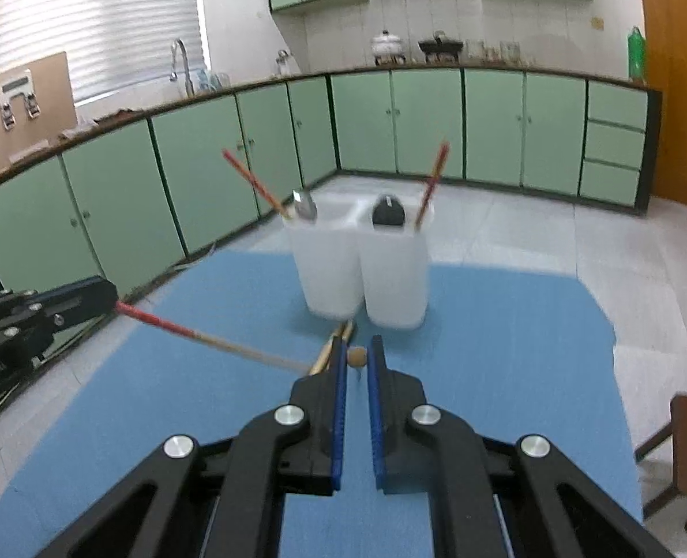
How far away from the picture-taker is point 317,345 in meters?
0.381

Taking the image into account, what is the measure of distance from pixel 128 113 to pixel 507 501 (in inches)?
67.82

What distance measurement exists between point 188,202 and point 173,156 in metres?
0.236

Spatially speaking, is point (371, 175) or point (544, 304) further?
point (371, 175)

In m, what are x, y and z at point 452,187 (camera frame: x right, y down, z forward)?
(0.691, -0.579, 2.118)

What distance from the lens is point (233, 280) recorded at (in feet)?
1.691

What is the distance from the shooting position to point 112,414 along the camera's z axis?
1.019ft

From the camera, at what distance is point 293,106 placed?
196.9cm

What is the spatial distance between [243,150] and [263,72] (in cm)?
109.2

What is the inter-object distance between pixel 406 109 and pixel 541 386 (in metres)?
2.106

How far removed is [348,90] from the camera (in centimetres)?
215.1

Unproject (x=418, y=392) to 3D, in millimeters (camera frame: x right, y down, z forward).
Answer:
(21, 32, 94)

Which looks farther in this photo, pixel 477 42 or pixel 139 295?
pixel 477 42

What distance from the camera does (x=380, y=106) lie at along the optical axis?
2106 mm

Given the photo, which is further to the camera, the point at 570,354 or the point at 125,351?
the point at 125,351

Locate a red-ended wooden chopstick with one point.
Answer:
(205, 339)

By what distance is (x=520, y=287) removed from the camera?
0.416m

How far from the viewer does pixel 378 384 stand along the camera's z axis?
0.098 m
